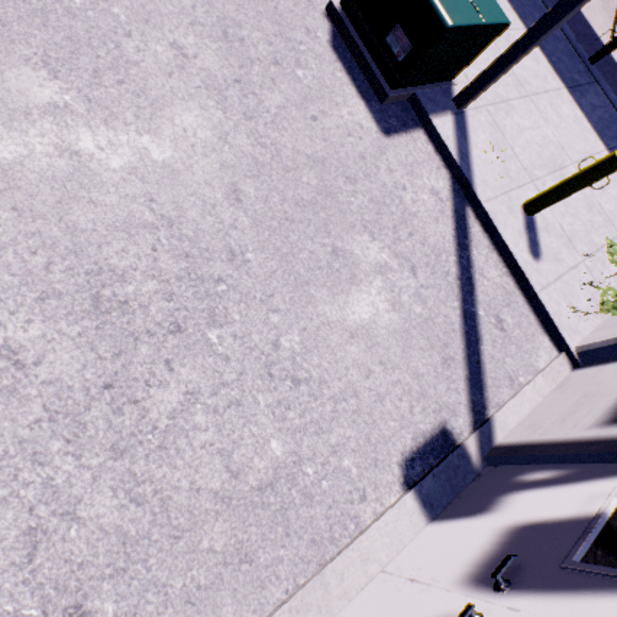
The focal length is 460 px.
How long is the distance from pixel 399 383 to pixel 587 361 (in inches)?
103

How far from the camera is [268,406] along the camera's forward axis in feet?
12.4

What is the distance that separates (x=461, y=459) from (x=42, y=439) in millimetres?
3497

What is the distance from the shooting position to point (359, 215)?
4.89 m

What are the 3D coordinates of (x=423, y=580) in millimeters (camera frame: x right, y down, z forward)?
(776, 1846, 3417)

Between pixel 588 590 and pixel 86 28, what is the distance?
5513mm

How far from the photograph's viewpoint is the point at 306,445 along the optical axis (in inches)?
151

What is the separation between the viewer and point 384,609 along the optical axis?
10.9 feet

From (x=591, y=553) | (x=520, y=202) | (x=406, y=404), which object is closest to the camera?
(x=591, y=553)

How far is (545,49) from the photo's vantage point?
8.01 m

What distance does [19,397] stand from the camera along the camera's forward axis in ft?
9.68

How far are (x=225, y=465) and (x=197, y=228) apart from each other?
193 centimetres

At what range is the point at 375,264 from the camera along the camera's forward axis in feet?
15.7

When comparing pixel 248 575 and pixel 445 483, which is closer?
pixel 248 575

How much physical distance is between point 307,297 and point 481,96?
4447mm

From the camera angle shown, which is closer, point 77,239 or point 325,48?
point 77,239

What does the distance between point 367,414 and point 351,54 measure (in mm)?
4404

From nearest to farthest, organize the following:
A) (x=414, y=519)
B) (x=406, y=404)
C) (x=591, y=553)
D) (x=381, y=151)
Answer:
1. (x=591, y=553)
2. (x=414, y=519)
3. (x=406, y=404)
4. (x=381, y=151)

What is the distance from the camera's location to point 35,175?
338 centimetres

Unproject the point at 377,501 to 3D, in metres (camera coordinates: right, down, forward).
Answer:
(0.55, 1.57, 4.00)

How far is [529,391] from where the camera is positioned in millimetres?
5212

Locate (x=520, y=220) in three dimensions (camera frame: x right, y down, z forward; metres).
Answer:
(2.68, -1.14, 6.00)

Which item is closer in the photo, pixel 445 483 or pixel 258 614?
pixel 258 614
